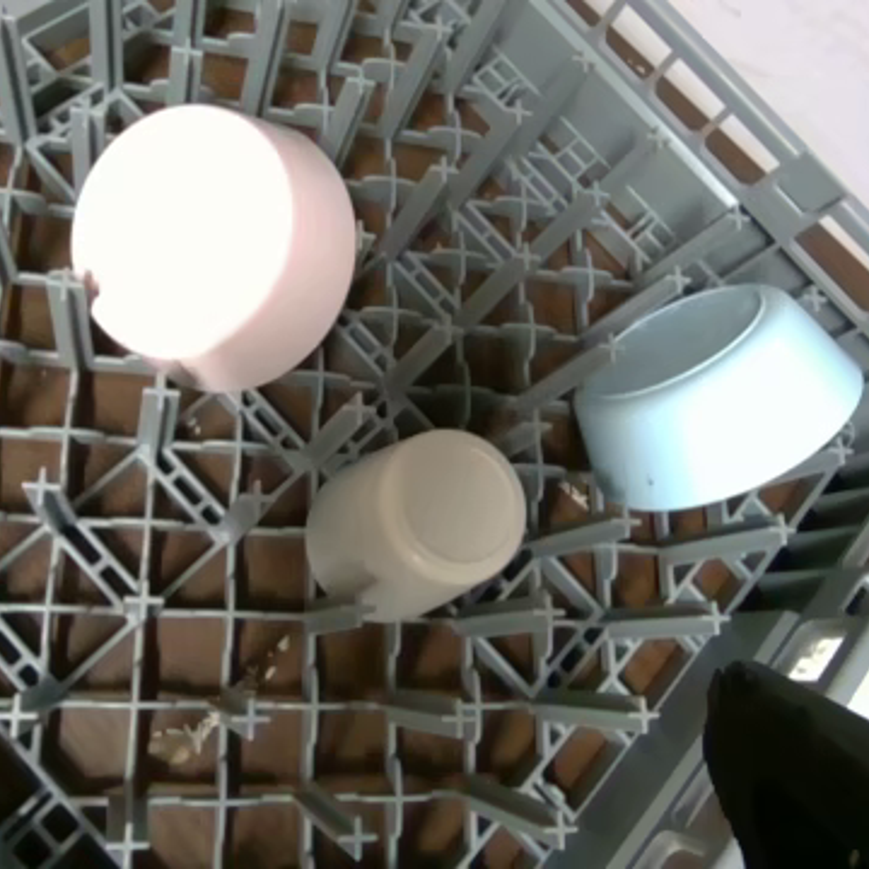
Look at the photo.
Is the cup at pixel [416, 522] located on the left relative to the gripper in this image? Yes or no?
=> No.
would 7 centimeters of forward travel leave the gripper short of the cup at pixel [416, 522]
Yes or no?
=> Yes.
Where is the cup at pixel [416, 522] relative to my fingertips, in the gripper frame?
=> Right: 3.3 centimeters; down: 7.6 centimeters; forward: 16.2 centimeters.
